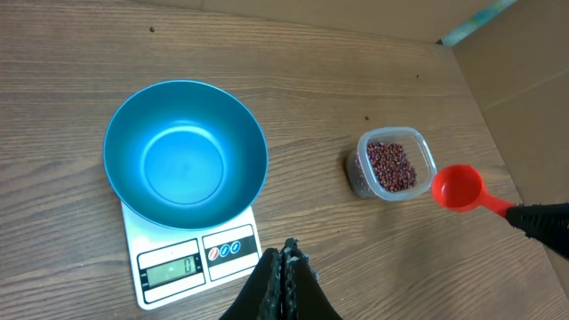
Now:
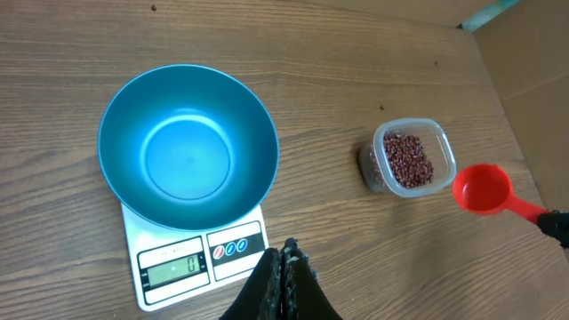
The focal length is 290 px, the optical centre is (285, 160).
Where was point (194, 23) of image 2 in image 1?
[189, 43]
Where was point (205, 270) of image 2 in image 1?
[201, 271]
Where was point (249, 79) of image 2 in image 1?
[241, 93]
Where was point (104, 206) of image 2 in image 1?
[106, 212]
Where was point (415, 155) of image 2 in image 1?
[398, 161]
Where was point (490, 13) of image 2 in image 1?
[466, 30]
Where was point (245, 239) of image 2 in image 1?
[238, 241]
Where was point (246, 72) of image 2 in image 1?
[238, 87]
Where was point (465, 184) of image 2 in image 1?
[443, 184]
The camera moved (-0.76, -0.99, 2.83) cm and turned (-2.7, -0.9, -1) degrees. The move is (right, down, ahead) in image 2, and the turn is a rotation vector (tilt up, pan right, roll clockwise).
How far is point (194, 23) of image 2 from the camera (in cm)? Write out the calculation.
Match in image 1: (189, 43)
Lens distortion: small
With the camera's turn undone = (189, 43) rotated by (2.7, 0.9, 1) degrees = (194, 26)
Parallax in y = 26 - 23 = 3 px, too small to triangulate
Depth by eye ≈ 42.9 cm
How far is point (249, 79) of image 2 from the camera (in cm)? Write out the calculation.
Match in image 1: (241, 93)
Lens distortion: small
With the camera's turn undone = (241, 93) rotated by (2.7, 0.9, 1) degrees = (246, 78)
Parallax in x = 246 - 249 = -3 px, too small to triangulate
Depth by eye ≈ 44.2 cm
